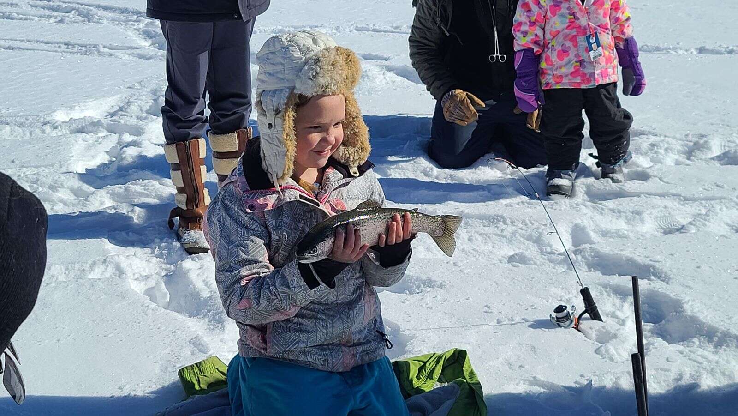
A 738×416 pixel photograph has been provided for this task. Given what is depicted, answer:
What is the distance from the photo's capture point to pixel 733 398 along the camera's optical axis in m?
2.22

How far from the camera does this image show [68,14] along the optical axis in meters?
8.19

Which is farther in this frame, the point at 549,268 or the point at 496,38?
the point at 496,38

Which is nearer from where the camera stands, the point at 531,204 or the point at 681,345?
the point at 681,345

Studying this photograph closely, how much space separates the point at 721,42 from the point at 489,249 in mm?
4000

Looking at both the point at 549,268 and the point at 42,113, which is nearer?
the point at 549,268

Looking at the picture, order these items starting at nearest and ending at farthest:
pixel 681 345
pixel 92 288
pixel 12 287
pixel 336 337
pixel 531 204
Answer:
1. pixel 12 287
2. pixel 336 337
3. pixel 681 345
4. pixel 92 288
5. pixel 531 204

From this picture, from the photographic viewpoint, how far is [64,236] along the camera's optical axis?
3.46 metres

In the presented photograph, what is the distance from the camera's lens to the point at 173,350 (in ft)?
8.56

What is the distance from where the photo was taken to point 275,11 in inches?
324

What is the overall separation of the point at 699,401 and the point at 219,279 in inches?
59.2

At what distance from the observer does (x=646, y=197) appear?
3664mm

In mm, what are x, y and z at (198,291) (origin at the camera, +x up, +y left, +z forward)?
(-341, 696, 2967)

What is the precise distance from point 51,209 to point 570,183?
8.82ft

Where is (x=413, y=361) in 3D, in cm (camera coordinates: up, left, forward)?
(-52, -15, 247)

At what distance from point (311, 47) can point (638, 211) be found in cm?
224

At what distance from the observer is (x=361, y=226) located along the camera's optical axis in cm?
179

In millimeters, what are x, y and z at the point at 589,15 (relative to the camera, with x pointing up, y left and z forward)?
(937, -1077, 3545)

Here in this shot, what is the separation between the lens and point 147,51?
22.8ft

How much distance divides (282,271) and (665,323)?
155 cm

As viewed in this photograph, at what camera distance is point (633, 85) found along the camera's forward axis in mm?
3723

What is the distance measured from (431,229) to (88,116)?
13.1 ft

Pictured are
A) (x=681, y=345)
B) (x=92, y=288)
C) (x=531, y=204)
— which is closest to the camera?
(x=681, y=345)
